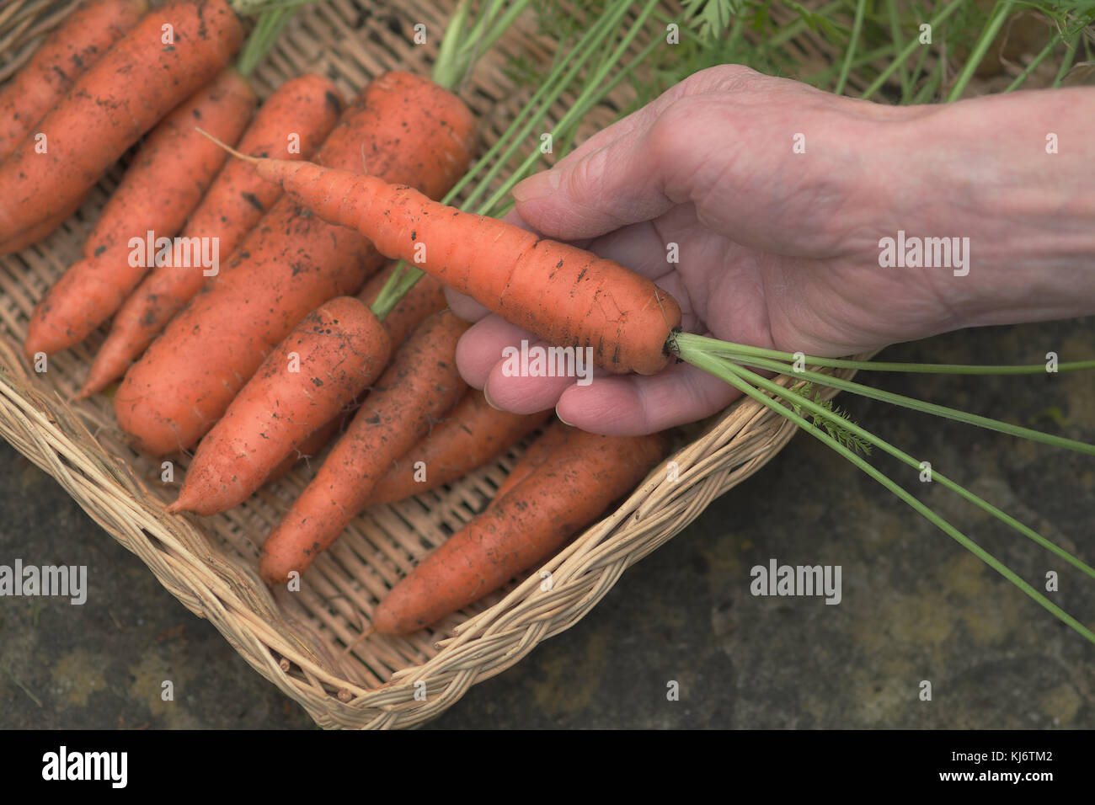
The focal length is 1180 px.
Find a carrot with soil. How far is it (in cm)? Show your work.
Position in the image: (500, 266)
Edges: (248, 157), (665, 338)
Span in pixels = sqrt((665 - 248)^2 + (338 - 157)^2) = 455 px
True span: about 15.5 cm
Depth = focal length * true span / span in pixels = 1180 * 15.5 / 455 = 40.2 cm
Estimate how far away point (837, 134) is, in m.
0.346
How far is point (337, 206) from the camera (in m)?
0.420
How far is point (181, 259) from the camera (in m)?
0.456
